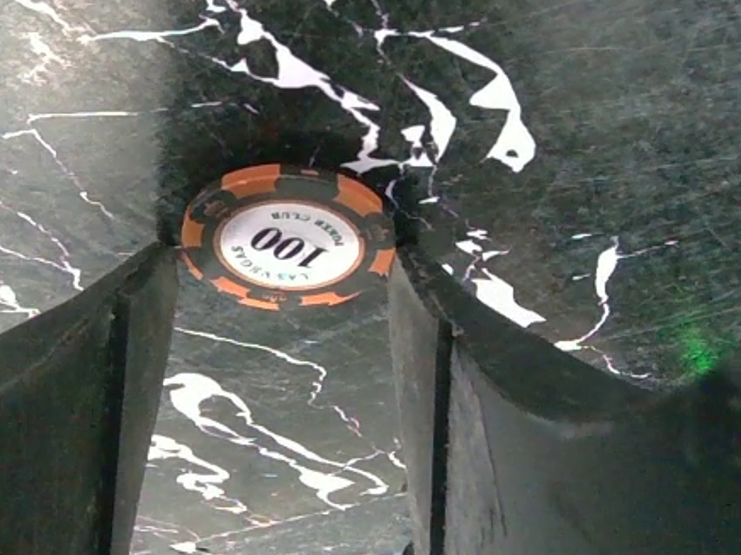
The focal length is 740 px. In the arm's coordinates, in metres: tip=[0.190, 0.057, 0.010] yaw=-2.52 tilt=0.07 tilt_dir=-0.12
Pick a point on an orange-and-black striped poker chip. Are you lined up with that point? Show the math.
Orange-and-black striped poker chip: pixel (286, 233)
Spot straight below the gripper: (277, 259)
Error right in the image: about 0.002 m
Error up in the image: about 0.015 m
Image right, in the arm's axes = (cos(yaw), sin(yaw)) = (cos(-2.52), sin(-2.52)) = (-0.813, -0.582)
Image up, in the arm's axes = (-sin(yaw), cos(yaw)) = (0.582, -0.813)
Move = error right * image right + error up * image up = 0.002 * (-0.813, -0.582) + 0.015 * (0.582, -0.813) = (0.007, -0.013) m
Goal = tip + move = (0.190, 0.057) + (0.007, -0.013) = (0.197, 0.044) m
Length of the move = sqrt(0.007^2 + (-0.013)^2) = 0.015 m
Lined up (within 0.02 m)? 0.015 < 0.02, so yes
